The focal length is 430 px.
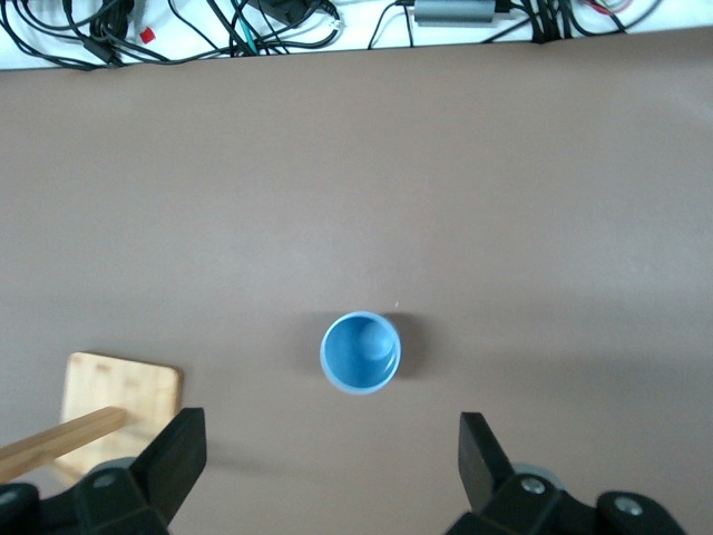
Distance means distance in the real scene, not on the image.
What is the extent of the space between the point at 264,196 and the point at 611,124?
42.2 centimetres

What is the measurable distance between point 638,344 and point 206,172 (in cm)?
56.5

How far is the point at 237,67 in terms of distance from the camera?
56.6 centimetres

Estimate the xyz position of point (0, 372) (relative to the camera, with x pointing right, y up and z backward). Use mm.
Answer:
(-512, -143, -611)

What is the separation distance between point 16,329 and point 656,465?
0.840 m

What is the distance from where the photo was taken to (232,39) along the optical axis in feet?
1.864

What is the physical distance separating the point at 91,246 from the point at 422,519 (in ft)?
1.843

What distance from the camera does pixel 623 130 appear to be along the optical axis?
1.605 feet

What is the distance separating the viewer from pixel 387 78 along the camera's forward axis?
53.4cm

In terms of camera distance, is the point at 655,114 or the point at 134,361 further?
the point at 134,361

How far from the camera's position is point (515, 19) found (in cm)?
51.2

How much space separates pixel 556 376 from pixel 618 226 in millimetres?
184

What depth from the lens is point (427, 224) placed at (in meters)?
0.521

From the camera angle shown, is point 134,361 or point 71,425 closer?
point 71,425

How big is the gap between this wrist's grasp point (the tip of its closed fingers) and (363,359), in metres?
0.362

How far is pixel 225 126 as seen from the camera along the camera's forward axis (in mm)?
566

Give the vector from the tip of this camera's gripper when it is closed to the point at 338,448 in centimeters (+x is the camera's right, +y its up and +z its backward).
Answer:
(-1.7, -15.6, -36.8)

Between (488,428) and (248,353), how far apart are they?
1.506 feet

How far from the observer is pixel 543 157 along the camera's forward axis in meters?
0.502

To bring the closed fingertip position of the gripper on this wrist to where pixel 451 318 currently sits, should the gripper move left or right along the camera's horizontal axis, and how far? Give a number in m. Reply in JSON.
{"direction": "right", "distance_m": 0.120}

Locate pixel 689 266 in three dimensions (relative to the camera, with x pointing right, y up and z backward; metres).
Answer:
(0.365, 0.006, -0.475)

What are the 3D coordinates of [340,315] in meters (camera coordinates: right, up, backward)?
(-0.024, -0.054, -0.536)

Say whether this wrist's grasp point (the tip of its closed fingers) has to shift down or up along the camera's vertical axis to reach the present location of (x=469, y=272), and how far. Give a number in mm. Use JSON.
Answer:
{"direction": "up", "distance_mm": 62}

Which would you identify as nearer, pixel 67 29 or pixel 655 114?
pixel 655 114

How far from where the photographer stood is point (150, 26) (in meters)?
0.589
